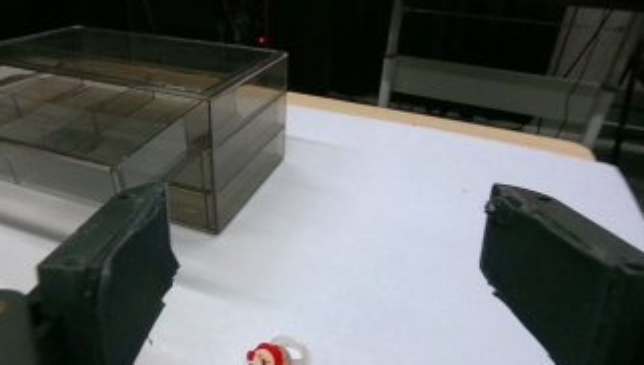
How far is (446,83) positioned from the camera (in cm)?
164.0

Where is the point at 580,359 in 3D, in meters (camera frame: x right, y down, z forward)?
(0.042, 0.029, 0.074)

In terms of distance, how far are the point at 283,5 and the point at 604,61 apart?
1.236m

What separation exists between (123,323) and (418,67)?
1.672 meters

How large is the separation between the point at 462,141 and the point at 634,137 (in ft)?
6.390

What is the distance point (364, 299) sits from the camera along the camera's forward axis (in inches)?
10.62

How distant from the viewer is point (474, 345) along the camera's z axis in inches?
9.71

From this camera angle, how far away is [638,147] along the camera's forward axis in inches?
77.62

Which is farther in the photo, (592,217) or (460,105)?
(460,105)

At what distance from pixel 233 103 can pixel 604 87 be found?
159.1 centimetres

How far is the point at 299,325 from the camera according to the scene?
0.249m

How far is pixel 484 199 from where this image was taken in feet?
1.248

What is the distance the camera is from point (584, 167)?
44.5cm

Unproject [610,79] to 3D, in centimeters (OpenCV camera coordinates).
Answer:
(96.7, -34.8, 153.5)

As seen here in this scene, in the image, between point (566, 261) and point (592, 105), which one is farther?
point (592, 105)

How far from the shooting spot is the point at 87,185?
21.0 cm

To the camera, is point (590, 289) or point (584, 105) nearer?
point (590, 289)

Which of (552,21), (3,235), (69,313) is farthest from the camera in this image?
(552,21)

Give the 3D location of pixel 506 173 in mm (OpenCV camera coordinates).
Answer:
(172, -9, 423)

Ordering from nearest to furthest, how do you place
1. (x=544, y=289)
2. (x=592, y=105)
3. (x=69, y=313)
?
(x=69, y=313), (x=544, y=289), (x=592, y=105)

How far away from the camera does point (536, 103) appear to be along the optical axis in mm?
1595

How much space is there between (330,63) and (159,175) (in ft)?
5.563

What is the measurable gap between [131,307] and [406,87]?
1687 mm
